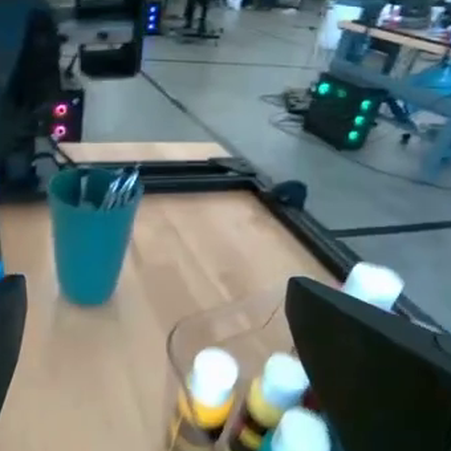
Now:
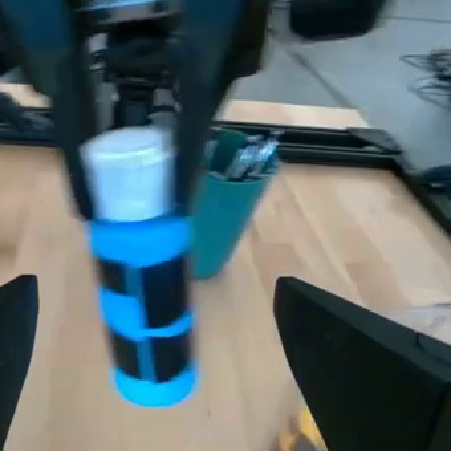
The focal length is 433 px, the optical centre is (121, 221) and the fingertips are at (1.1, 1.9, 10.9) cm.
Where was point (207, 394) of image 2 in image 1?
[105, 403]
